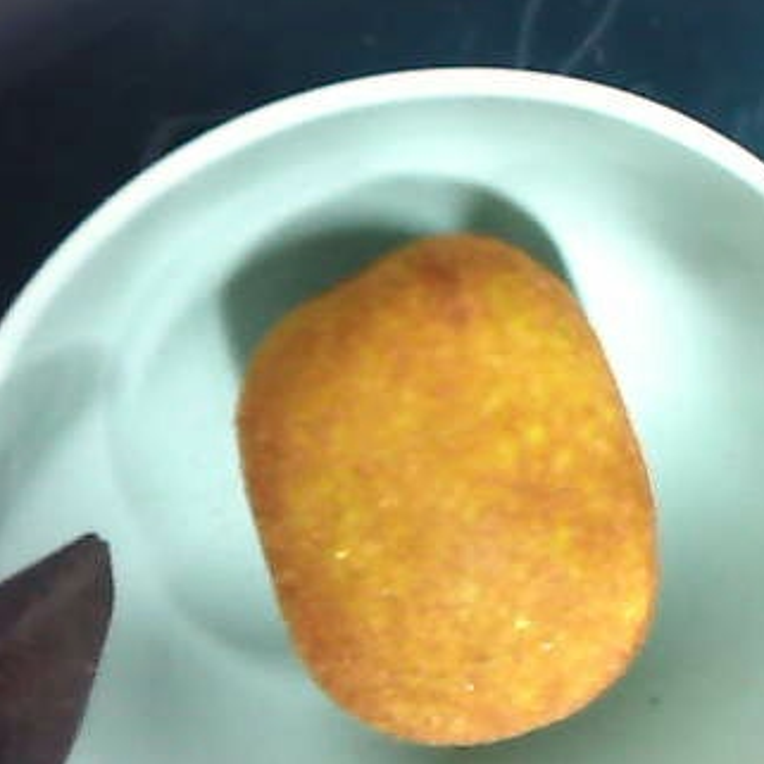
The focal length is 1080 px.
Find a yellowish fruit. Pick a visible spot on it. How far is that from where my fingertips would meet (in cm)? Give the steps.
Where the fingertips would meet: at (499, 558), depth ≈ 12.3 cm
Yellowish fruit: at (443, 489), depth ≈ 14.1 cm
Ahead = object depth - fingertip depth = 14.1 - 12.3 = 1.8 cm
Right of the fingertips ≈ -0.7 cm
Down from the fingertips ≈ -0.5 cm
Distance = √(ahead² + right² + down²) = √(1.8² + (-0.7)² + (-0.5)²) = 2.0 cm
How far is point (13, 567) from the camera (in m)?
0.139
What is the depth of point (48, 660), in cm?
10.7
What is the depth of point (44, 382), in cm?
14.0
